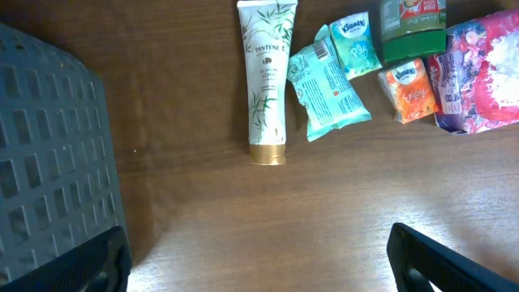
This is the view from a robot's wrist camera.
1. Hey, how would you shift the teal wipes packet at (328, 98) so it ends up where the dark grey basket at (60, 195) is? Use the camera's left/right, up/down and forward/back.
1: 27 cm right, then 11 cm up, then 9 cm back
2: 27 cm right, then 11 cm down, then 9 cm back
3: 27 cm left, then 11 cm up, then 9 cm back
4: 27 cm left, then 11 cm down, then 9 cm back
4
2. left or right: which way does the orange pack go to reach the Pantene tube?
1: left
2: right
1
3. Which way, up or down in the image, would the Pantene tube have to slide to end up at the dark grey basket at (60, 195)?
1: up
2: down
2
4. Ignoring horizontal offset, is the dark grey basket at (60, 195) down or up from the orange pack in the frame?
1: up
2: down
2
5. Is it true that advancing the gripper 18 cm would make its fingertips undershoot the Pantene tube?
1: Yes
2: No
1
